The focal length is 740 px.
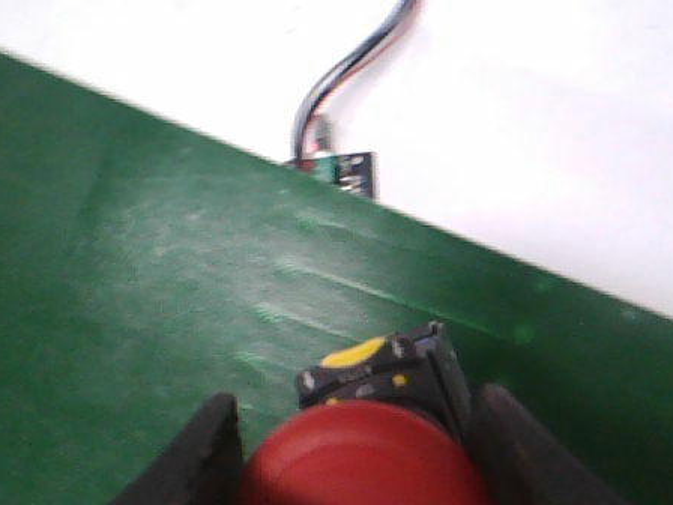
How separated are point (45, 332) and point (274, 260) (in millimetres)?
75

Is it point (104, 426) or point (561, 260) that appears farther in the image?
point (561, 260)

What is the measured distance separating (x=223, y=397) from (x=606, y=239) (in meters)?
0.203

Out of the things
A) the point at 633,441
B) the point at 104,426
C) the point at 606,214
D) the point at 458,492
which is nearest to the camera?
the point at 458,492

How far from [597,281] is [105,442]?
0.180 metres

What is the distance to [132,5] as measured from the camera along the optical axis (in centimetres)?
30.2

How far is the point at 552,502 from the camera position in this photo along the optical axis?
0.080m

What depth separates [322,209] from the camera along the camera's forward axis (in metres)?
0.220

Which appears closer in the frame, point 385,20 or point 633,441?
point 633,441

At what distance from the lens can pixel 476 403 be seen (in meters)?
0.108

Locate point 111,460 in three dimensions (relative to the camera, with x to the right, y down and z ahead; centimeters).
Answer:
(-6.8, 6.3, 22.8)

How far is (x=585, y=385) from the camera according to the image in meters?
0.210

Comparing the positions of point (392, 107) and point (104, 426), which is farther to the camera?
point (392, 107)

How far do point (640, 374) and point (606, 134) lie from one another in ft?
0.349

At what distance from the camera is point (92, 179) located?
23.1cm

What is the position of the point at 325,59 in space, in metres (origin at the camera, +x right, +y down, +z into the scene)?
(-0.004, -0.076, 0.292)

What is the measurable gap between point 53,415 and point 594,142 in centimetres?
21.1

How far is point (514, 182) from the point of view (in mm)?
280

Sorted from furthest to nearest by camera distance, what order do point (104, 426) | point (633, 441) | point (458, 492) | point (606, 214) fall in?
1. point (606, 214)
2. point (104, 426)
3. point (633, 441)
4. point (458, 492)

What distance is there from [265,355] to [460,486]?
13.4cm

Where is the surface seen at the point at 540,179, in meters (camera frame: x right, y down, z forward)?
(0.077, -0.028, 0.279)

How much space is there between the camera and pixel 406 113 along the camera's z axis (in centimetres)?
28.7

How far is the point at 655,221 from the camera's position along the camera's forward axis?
10.77 inches
